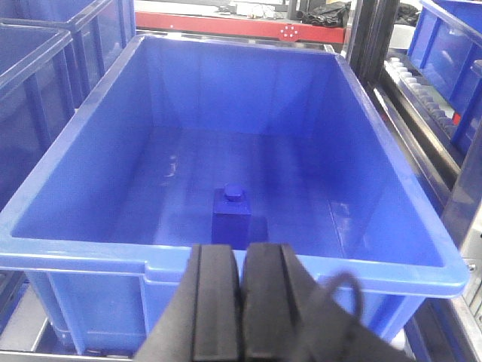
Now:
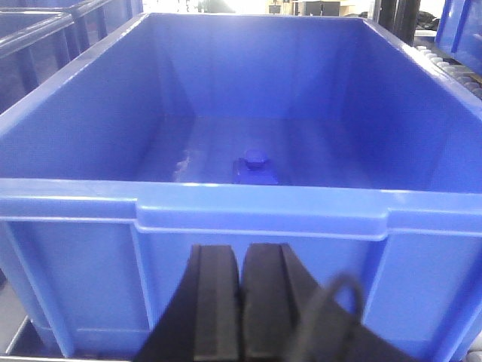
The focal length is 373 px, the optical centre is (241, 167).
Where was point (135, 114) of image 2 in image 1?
[130, 136]
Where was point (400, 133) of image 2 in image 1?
[353, 172]
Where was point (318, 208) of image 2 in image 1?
hidden
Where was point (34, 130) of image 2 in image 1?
[57, 182]
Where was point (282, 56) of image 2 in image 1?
[263, 82]
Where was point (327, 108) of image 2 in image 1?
[300, 129]
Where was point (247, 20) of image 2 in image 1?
[233, 50]
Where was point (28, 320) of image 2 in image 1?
[48, 322]
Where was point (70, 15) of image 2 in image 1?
[69, 32]
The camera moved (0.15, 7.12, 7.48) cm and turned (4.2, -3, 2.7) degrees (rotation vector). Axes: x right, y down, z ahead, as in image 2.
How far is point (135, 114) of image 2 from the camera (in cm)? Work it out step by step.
Same point in image 1: (130, 136)
Lens distortion: small
With the camera's turn undone = (130, 136) rotated by (-4.2, 3, -2.7) degrees = (151, 168)
Disparity in y = 168 - 114 = 54 px
Pixels from centre = 168 - 167 = 1 px
Depth = (focal length * move down - pixels from centre * move ahead) / disparity = (373 * 7.12 - 1 * 7.48) / 54 = (2655.76 - 7.48) / 54 = 2648.28 / 54 = 49.0 cm
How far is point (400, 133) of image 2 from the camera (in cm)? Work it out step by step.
Same point in image 1: (353, 172)
Lens distortion: small
With the camera's turn undone = (353, 172) rotated by (-4.2, 3, -2.7) degrees = (376, 194)
Disparity in y = 194 - 133 = 61 px
Pixels from centre = 194 - 167 = 27 px
Depth = (focal length * move down - pixels from centre * move ahead) / disparity = (373 * 7.12 - 27 * 7.48) / 61 = (2655.76 - 201.96) / 61 = 2453.8 / 61 = 40.2 cm
